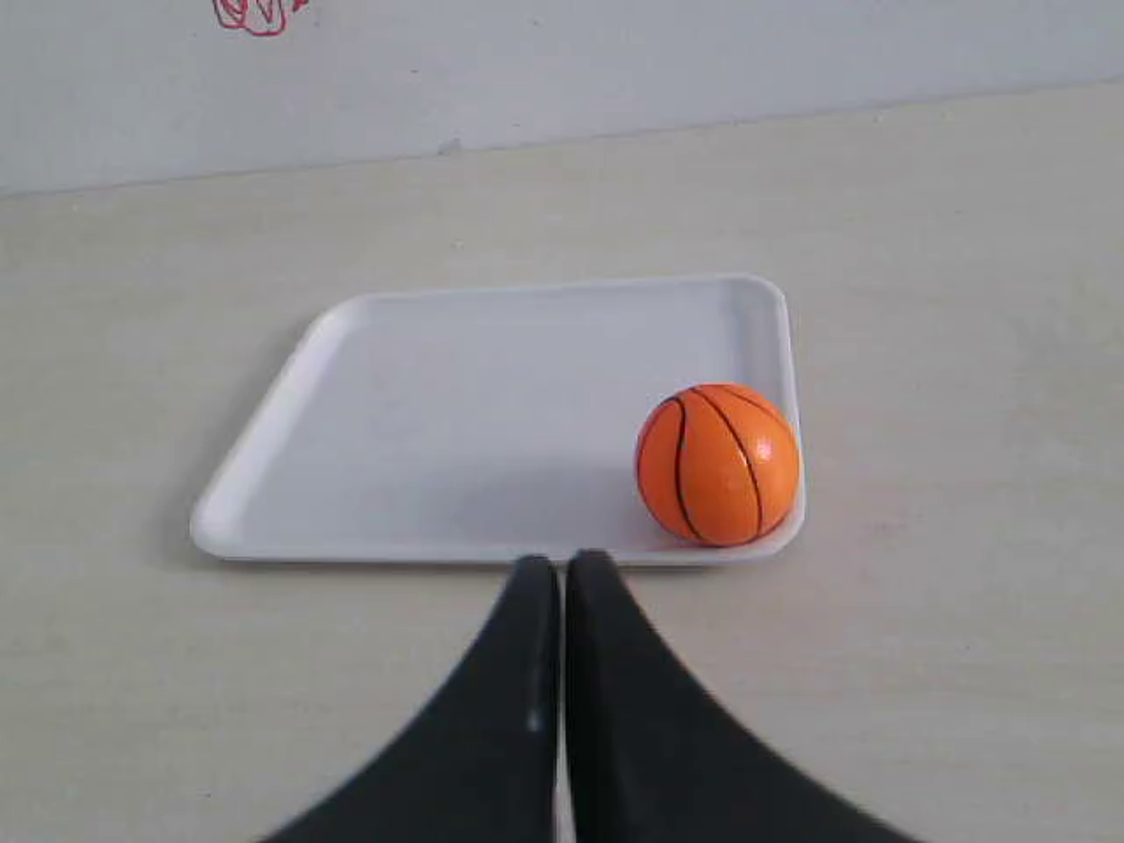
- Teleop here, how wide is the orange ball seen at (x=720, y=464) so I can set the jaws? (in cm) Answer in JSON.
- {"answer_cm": 5.8}
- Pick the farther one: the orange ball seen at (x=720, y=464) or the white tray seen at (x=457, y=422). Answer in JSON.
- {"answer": "white tray"}
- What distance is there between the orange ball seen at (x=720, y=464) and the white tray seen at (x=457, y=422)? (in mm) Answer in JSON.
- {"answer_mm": 162}
